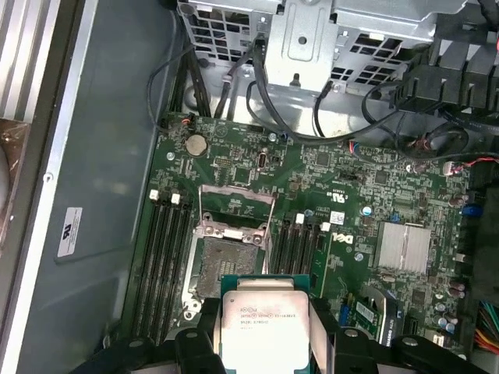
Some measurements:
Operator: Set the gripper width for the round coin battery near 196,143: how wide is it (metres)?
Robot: 0.022
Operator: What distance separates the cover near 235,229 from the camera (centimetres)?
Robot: 28.5
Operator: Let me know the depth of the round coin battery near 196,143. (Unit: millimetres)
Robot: 296
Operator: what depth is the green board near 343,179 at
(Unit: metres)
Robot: 0.297
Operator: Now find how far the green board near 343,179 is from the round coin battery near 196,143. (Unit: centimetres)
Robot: 14.5
